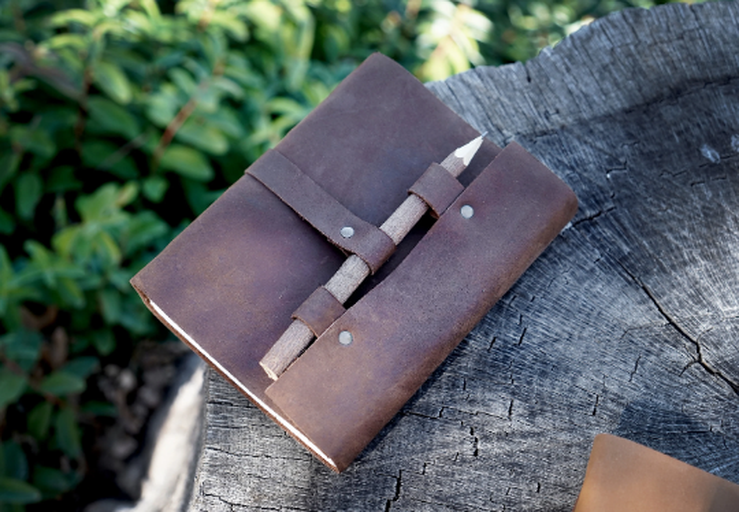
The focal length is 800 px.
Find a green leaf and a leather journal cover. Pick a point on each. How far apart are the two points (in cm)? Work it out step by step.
Green leaf: pixel (186, 163), depth ≈ 59.3 cm
Leather journal cover: pixel (304, 251), depth ≈ 42.5 cm
Offset in the image plane ≈ 12.1 cm
Depth offset = 59.3 − 42.5 = 16.8 cm
Straight-line distance = √(offset in the image plane² + depth offset²) = √(12.1² + 16.8²) = 20.7 cm
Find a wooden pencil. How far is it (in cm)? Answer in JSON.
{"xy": [360, 267], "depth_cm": 41.6}
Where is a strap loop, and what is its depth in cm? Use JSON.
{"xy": [322, 210], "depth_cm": 42.7}
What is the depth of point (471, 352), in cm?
43.8
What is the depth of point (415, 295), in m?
0.409
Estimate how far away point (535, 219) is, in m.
0.428
